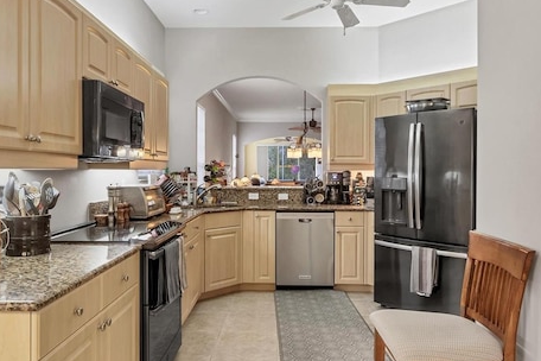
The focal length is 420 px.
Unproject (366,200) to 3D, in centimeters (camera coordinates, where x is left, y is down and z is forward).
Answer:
(-108, 22, 482)

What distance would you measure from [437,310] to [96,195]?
2.92 meters

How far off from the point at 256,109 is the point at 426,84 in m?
6.49

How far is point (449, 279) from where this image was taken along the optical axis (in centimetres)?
352

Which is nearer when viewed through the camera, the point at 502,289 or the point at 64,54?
the point at 502,289

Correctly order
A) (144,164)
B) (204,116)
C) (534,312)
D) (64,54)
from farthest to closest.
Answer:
(204,116)
(144,164)
(64,54)
(534,312)

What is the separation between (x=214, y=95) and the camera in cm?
793

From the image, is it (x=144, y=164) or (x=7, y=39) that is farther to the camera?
(x=144, y=164)

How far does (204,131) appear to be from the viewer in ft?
23.8

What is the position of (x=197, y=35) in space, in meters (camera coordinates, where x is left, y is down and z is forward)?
(0.86, -1.72, 4.96)

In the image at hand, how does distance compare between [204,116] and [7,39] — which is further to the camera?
[204,116]

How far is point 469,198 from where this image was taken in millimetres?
3382

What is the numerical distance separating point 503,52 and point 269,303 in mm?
3146

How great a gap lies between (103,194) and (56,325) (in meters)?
2.17

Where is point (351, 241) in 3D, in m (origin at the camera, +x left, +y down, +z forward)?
(-0.86, 0.65, 4.54)

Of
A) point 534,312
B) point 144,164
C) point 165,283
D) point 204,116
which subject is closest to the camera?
point 534,312

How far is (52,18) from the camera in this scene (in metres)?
1.96

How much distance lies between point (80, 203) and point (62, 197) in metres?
0.25

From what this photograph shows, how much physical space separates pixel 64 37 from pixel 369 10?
10.8 feet

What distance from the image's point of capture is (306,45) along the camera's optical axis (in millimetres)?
4999

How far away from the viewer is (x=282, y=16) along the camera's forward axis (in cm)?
458

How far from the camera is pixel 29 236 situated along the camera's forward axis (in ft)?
6.26

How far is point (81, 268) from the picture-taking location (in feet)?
5.51
